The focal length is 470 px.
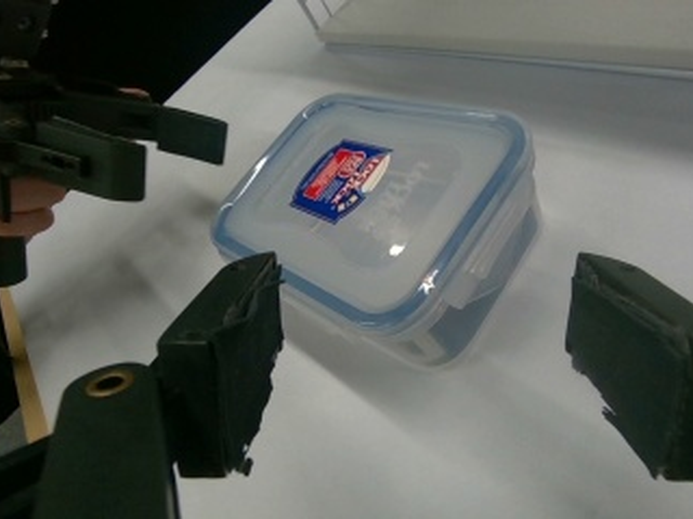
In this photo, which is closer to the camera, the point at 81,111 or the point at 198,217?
the point at 81,111

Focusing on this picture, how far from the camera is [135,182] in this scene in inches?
7.54

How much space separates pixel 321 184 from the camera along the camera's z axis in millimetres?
188

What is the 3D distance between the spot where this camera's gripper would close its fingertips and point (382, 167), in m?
0.076

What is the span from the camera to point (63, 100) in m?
0.246

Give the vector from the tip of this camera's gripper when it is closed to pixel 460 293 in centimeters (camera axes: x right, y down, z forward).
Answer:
(1.7, 0.4, 3.2)

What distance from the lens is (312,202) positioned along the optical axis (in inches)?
7.29

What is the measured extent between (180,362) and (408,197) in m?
0.107

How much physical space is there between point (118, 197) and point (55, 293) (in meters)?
0.228

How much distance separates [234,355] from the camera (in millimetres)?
74

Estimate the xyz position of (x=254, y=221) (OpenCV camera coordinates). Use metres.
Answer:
(-0.038, -0.016, 0.200)

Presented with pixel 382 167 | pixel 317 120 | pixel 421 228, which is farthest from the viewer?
pixel 317 120

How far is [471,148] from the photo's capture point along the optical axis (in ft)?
0.516

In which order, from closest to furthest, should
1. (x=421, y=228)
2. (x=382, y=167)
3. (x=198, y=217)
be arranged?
(x=421, y=228), (x=382, y=167), (x=198, y=217)

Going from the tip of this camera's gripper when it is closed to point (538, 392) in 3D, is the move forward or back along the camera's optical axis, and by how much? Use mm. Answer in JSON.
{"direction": "forward", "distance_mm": 42}

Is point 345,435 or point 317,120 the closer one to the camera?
point 345,435

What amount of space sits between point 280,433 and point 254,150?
21.2cm

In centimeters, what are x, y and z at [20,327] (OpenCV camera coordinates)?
(-24.1, 5.1, 36.8)

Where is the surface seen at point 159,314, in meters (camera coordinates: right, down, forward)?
(-0.111, 0.033, 0.290)

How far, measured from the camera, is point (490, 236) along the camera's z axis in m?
0.145

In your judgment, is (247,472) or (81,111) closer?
(247,472)

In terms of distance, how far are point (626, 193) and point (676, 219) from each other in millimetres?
22

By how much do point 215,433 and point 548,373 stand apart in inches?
4.83

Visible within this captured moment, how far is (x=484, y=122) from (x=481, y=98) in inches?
4.00

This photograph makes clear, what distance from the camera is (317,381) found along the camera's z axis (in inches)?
7.99

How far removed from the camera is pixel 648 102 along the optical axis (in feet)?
0.633

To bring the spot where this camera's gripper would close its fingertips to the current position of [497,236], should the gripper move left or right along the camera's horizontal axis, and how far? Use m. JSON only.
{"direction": "right", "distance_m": 0.030}
